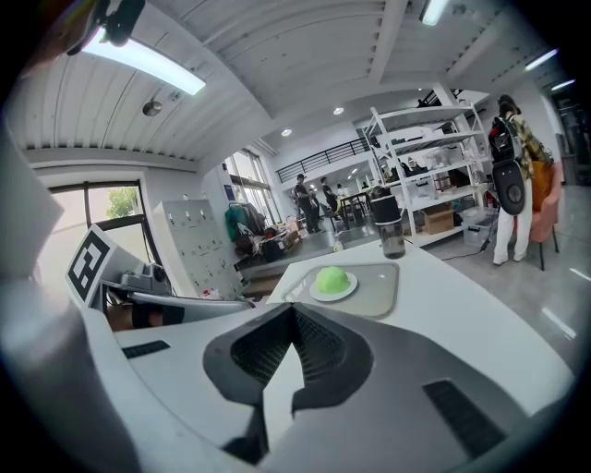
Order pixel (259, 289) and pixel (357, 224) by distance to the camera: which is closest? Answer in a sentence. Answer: It looks like pixel (259, 289) is nearer.
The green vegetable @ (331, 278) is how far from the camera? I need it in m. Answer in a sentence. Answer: Its depth is about 0.39 metres.
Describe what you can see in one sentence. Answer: A light green rounded item sits on a white plate on a tray on a white table, with a dark cup nearby and shelves, lockers and several people in the large room behind.
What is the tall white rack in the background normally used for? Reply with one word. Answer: Storage
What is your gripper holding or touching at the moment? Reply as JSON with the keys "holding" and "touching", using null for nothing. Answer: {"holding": null, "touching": null}
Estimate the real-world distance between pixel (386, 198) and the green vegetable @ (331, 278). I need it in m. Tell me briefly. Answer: Around 0.31 metres, point to point.
